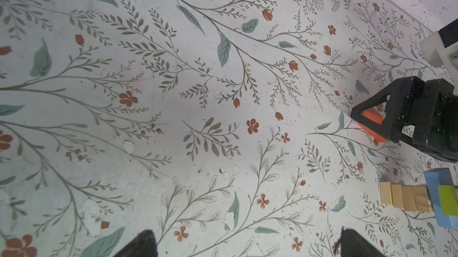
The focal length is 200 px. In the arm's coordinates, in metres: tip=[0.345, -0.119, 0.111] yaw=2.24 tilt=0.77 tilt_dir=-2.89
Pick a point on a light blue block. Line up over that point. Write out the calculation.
Light blue block: at (438, 176)
Where the gripper would land: (208, 209)
Gap right in the picture ≈ 0.255 m
Gap up in the picture ≈ 0.027 m
Picture right, in the arm's axes = (cos(yaw), sin(yaw)) = (cos(2.24), sin(2.24)) = (-0.620, 0.784)
Picture up, in the arm's axes = (-sin(yaw), cos(yaw)) = (-0.784, -0.620)
Move = gap right × picture right + gap up × picture up = 0.255 × (-0.620, 0.784) + 0.027 × (-0.784, -0.620) = (-0.179, 0.183) m
New position = tip + move = (0.345, -0.119) + (-0.179, 0.183) = (0.166, 0.064) m
Distance to move = √((-0.179)² + 0.183²) = 0.256 m
Lined up to begin with (within 0.02 m)? 0.256 ≥ 0.02, so no
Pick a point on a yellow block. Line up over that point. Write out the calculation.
Yellow block: at (384, 185)
Where the gripper would land: (208, 209)
Gap right in the picture ≈ 0.254 m
Gap up in the picture ≈ 0.016 m
Picture right, in the arm's axes = (cos(yaw), sin(yaw)) = (cos(2.24), sin(2.24)) = (-0.620, 0.784)
Picture up, in the arm's axes = (-sin(yaw), cos(yaw)) = (-0.784, -0.620)
Move = gap right × picture right + gap up × picture up = 0.254 × (-0.620, 0.784) + 0.016 × (-0.784, -0.620) = (-0.170, 0.189) m
New position = tip + move = (0.345, -0.119) + (-0.170, 0.189) = (0.175, 0.070) m
Distance to move = √((-0.170)² + 0.189²) = 0.254 m
Lined up to begin with (within 0.02 m)? 0.254 ≥ 0.02, so no
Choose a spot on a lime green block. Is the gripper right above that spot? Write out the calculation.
Lime green block: at (448, 198)
Where the gripper would land: (208, 209)
Gap right in the picture ≈ 0.245 m
Gap up in the picture ≈ 0.005 m
Picture right, in the arm's axes = (cos(yaw), sin(yaw)) = (cos(2.24), sin(2.24)) = (-0.620, 0.784)
Picture up, in the arm's axes = (-sin(yaw), cos(yaw)) = (-0.784, -0.620)
Move = gap right × picture right + gap up × picture up = 0.245 × (-0.620, 0.784) + 0.005 × (-0.784, -0.620) = (-0.156, 0.189) m
New position = tip + move = (0.345, -0.119) + (-0.156, 0.189) = (0.189, 0.070) m
Distance to move = √((-0.156)² + 0.189²) = 0.245 m
Lined up (within 0.02 m)? 0.245 ≥ 0.02, so no
